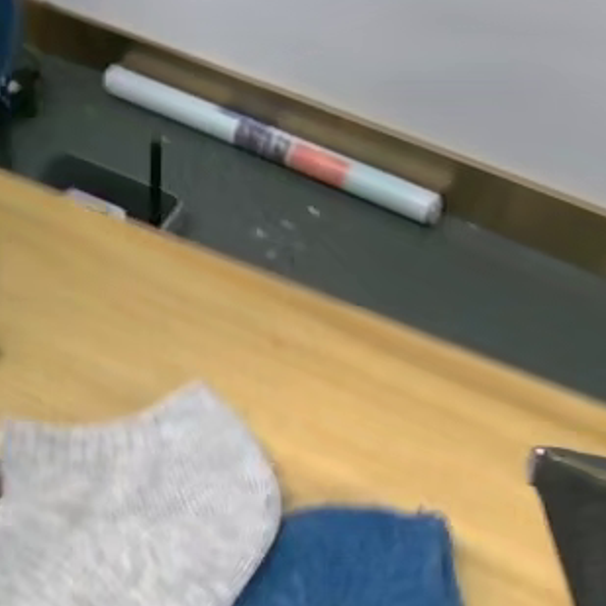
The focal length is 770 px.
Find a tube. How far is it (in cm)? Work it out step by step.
Pixel: (269, 138)
Opposite edges: (105, 74), (440, 213)
Size in the image = sqrt((440 - 105)**2 + (213 - 74)**2) = 363 px
Physical size ~ 58.4 cm
Depth = focal length * physical size / size in the image = 770 * 58.4 / 363 = 123.9 cm
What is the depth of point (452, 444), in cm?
22.6
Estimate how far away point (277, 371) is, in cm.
24.5
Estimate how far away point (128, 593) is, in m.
0.205
